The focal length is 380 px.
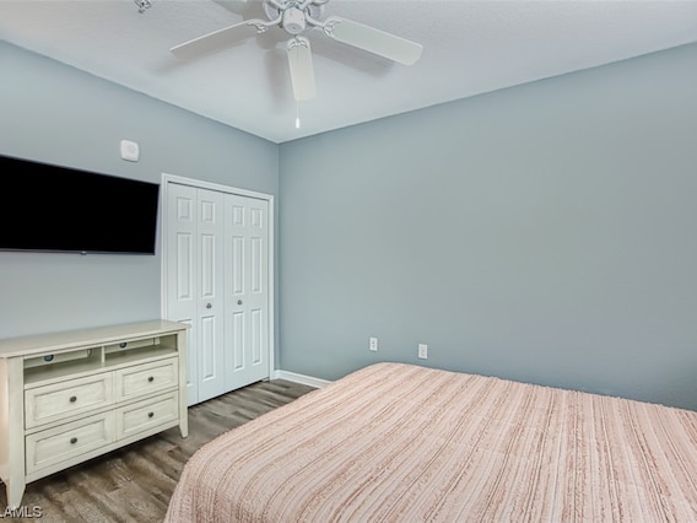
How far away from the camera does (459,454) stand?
1380 millimetres

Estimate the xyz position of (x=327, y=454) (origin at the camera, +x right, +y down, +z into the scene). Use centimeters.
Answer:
(-7, 68, 135)

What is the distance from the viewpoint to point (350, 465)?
1.28m

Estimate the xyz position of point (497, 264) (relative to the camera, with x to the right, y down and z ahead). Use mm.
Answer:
(1129, 23, 2872)

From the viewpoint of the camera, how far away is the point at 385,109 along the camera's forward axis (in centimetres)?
326

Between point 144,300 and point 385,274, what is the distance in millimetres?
1977

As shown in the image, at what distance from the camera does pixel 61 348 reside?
2.14 m

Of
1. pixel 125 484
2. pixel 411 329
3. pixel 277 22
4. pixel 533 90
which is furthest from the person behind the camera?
pixel 411 329

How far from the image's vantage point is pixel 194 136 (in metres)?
3.33

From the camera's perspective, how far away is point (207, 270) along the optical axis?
3467 mm

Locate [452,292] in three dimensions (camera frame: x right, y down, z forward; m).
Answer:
(0.84, 0.25, 3.07)

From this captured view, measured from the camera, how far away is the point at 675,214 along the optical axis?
2284 millimetres

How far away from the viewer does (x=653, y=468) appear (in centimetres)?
128

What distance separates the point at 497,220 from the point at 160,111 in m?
2.78

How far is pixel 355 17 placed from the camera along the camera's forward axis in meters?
2.03

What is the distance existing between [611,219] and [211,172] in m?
3.17

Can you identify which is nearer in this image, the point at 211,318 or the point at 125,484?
the point at 125,484

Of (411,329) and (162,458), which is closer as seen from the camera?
(162,458)

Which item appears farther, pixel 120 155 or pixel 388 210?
pixel 388 210

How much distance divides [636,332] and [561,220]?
2.77 feet

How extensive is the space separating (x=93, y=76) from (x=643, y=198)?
12.2ft

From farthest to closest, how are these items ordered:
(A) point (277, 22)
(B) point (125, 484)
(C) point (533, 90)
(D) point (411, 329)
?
(D) point (411, 329) → (C) point (533, 90) → (B) point (125, 484) → (A) point (277, 22)

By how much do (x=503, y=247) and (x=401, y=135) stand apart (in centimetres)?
131
